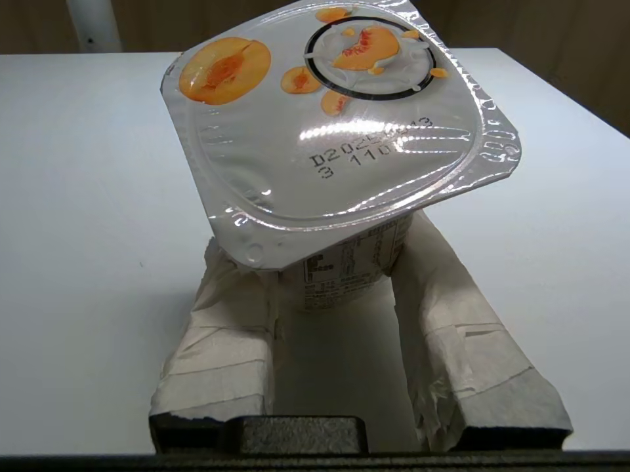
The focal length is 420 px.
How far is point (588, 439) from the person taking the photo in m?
0.144

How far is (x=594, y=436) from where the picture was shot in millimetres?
144

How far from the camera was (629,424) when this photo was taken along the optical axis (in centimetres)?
14.8

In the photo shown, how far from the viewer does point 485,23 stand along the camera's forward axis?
0.537 m

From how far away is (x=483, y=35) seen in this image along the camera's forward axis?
0.549 m
